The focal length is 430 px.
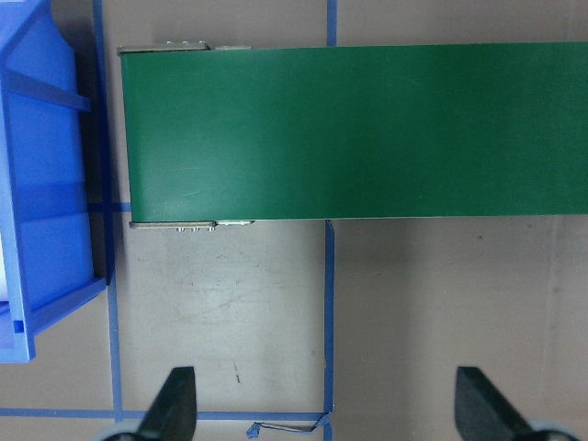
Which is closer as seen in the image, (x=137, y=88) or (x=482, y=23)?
(x=137, y=88)

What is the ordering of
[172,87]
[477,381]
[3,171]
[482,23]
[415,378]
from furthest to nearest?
[415,378] → [482,23] → [172,87] → [3,171] → [477,381]

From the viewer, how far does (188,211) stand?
0.39m

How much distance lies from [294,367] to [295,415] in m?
0.06

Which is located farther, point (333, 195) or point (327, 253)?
point (327, 253)

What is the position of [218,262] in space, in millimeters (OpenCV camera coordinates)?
(-85, 43, 461)

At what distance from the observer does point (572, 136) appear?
0.38 m

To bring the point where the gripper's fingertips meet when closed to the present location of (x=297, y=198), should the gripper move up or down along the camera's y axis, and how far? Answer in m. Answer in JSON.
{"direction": "up", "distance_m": 0.078}

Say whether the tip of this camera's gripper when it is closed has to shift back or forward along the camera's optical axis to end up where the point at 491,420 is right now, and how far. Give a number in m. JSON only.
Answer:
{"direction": "back", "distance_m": 0.042}

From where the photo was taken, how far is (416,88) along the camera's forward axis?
371 millimetres

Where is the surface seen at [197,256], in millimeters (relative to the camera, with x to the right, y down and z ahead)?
(-107, 37, 460)

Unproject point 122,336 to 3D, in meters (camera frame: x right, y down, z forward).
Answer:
(-0.193, 0.127, 0.473)

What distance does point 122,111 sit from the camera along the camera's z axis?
444 mm

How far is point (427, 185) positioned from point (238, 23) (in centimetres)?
24.9

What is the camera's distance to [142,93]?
37.4 centimetres

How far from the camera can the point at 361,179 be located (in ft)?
1.25

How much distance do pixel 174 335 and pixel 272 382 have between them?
0.12 meters

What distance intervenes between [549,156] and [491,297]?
6.39 inches

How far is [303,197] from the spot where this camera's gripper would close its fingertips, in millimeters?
236

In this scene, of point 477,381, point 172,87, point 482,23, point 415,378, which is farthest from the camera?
point 415,378

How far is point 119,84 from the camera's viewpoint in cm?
44.1

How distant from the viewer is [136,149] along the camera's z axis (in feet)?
1.25

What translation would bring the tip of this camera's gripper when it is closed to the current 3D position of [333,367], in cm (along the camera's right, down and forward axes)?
(2.9, 10.3, 31.2)

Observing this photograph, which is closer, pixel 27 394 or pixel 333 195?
pixel 333 195

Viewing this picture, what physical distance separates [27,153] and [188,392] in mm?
304

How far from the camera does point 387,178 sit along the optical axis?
0.38m

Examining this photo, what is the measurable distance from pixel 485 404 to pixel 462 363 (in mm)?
384
